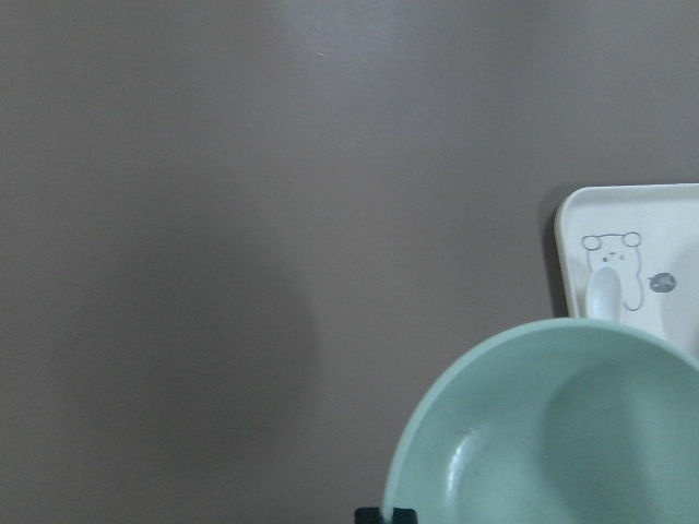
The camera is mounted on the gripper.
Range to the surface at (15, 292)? 27.2 cm
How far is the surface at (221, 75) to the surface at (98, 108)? 7.7 cm
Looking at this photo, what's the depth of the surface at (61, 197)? 28.8 cm
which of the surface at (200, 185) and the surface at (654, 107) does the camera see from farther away The surface at (654, 107)
